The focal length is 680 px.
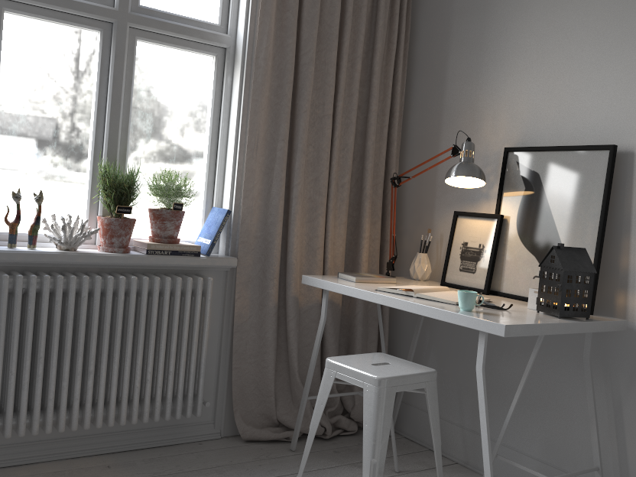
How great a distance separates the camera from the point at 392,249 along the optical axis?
319 cm

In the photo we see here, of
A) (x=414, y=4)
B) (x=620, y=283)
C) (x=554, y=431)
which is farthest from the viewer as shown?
(x=414, y=4)

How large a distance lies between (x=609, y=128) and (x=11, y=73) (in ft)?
7.43

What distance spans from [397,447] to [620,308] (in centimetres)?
123

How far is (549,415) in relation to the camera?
8.81 ft

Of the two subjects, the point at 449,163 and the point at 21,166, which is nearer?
the point at 21,166

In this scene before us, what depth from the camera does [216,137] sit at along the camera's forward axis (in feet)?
10.0

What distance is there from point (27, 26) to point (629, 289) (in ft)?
8.01

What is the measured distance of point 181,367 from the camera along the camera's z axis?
110 inches

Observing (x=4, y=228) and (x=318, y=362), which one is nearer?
(x=4, y=228)

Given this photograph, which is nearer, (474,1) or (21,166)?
(21,166)

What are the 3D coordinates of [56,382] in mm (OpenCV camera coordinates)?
(-1007, 556, 2599)

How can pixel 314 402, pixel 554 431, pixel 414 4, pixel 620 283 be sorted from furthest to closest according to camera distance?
pixel 414 4
pixel 314 402
pixel 554 431
pixel 620 283

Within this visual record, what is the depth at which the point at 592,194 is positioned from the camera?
250 cm

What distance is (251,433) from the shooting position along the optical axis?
3.03 meters

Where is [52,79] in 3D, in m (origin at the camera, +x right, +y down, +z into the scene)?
(-1.05, -0.63, 2.64)

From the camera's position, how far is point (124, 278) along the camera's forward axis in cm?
263

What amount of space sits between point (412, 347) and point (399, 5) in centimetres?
165

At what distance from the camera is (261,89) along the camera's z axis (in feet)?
9.60

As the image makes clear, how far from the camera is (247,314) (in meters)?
3.03

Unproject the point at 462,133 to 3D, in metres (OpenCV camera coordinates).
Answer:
(0.66, -0.48, 3.12)

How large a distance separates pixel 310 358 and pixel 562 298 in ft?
4.13

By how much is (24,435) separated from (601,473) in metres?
2.07
